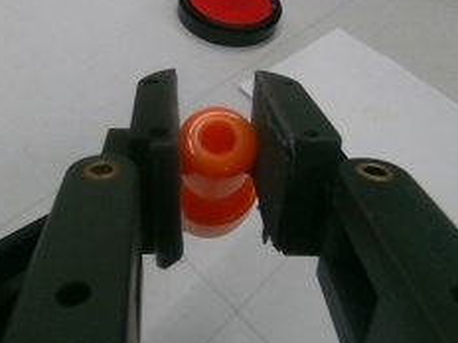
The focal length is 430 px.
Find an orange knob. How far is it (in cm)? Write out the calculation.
Location: (218, 142)
Endpoints: (218, 107), (218, 235)
Size in the image = 235 - 107 = 128 px
Physical size ≈ 3.4 cm
Depth = focal length * physical size / size in the image = 430 * 3.4 / 128 = 11.4 cm
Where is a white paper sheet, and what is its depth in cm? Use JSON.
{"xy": [401, 125], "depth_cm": 24.5}
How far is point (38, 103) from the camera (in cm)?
22.2
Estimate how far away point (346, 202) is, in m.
0.074
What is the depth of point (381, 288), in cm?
6.1
